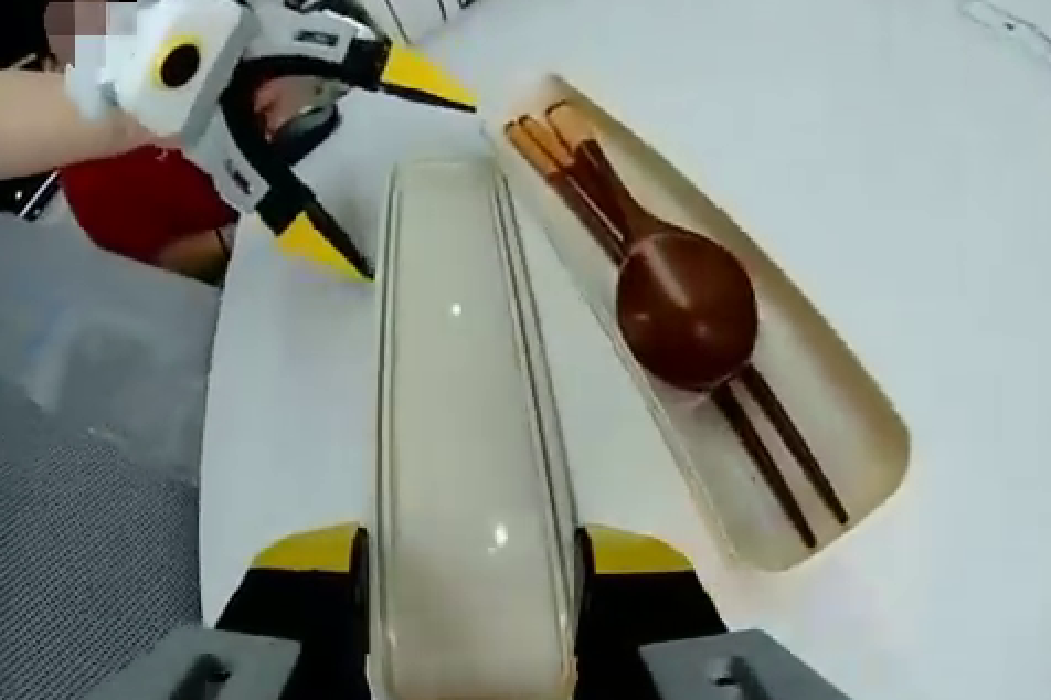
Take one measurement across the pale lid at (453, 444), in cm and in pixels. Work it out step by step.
Actual size ≈ 5.7 cm
Edges: (376, 446), (562, 443)
Size in the image = √((562 − 376)² + (446 − 443)²) = 186 px
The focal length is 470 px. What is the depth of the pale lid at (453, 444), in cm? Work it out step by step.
Distance from the camera = focal length × actual size ÷ size in the image = 470 × 5.7 ÷ 186 = 14.4 cm
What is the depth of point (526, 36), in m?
0.324
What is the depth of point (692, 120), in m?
0.181
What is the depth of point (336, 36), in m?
0.191
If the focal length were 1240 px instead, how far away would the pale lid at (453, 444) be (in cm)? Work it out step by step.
Distance from the camera = focal length × actual size ÷ size in the image = 1240 × 5.7 ÷ 186 = 38.0 cm
